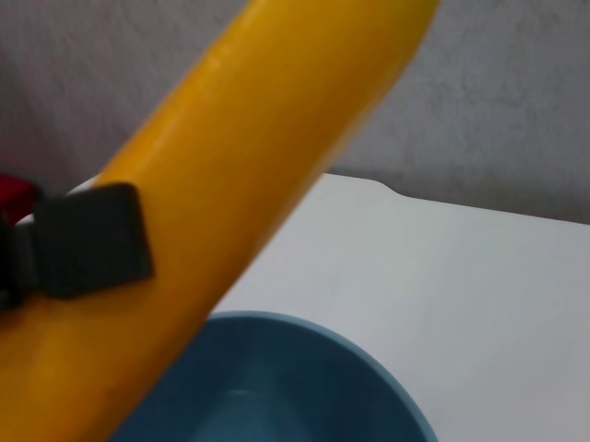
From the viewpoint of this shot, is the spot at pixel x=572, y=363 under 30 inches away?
yes
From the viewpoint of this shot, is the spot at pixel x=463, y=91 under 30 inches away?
yes
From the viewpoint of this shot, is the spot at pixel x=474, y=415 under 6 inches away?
no
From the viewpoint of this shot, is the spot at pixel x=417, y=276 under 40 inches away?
yes
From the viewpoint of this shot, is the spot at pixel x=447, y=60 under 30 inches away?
yes
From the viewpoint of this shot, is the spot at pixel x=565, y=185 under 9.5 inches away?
no
